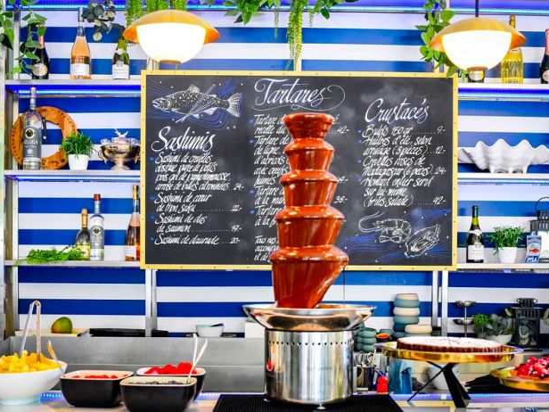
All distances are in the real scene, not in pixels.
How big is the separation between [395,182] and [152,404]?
2552 millimetres

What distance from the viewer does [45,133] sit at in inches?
162

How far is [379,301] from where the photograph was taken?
4169 millimetres

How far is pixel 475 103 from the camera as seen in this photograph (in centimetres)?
423

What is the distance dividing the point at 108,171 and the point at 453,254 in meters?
1.85

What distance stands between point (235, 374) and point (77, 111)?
176 centimetres

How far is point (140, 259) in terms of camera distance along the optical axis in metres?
3.94

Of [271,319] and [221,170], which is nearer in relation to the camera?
[271,319]

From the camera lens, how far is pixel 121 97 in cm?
418

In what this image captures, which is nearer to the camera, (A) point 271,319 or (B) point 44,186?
(A) point 271,319

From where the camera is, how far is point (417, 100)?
4.00 m

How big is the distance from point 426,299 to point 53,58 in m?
2.50

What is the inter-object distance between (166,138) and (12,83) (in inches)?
33.4

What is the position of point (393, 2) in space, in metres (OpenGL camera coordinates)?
(0.65, 1.12, -4.11)

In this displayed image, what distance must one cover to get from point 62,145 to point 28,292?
86cm

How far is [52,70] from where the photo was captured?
166 inches

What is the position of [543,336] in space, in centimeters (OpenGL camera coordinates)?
(150, -73, -419)

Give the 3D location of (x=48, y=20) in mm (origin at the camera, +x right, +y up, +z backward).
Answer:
(-1273, 1047, -4209)

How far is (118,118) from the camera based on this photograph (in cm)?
418

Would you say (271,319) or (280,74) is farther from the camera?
(280,74)

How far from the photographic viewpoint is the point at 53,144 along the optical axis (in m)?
4.18
